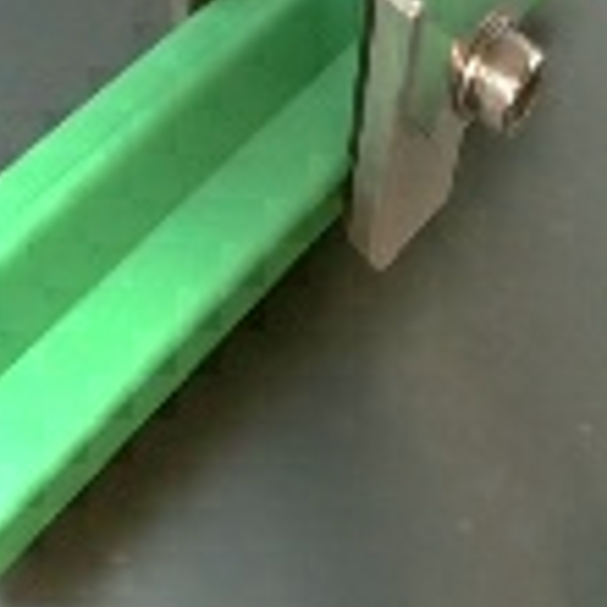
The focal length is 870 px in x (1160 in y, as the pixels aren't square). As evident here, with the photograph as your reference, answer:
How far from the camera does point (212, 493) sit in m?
0.135

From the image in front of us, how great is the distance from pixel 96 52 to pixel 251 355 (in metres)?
0.064

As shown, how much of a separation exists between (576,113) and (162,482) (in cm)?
10.2

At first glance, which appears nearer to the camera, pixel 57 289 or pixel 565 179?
pixel 57 289

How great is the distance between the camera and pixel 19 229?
115 mm

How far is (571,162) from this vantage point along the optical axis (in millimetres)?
172

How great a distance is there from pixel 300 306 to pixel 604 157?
0.067 m

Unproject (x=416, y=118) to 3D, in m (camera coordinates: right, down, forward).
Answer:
(0.016, -0.020, 0.128)

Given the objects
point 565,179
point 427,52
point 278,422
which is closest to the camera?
point 427,52

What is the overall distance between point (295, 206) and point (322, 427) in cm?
2.7

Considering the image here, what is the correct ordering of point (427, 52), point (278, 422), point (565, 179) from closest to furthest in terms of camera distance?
1. point (427, 52)
2. point (278, 422)
3. point (565, 179)

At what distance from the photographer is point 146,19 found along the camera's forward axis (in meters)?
0.182

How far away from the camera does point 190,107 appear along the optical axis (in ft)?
0.432

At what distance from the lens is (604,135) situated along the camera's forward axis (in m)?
0.176

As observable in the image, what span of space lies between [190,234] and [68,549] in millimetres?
40

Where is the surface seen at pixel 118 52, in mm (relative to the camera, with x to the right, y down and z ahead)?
(-39, -39, 177)

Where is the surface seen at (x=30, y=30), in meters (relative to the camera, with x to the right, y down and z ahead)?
(-0.058, -0.043, 0.178)

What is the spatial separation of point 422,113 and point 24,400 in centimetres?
6.5

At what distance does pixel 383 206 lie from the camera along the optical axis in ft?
0.455

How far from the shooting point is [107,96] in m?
0.129

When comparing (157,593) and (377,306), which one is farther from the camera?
(377,306)

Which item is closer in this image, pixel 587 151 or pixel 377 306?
pixel 377 306

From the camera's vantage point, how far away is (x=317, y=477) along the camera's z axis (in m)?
0.138
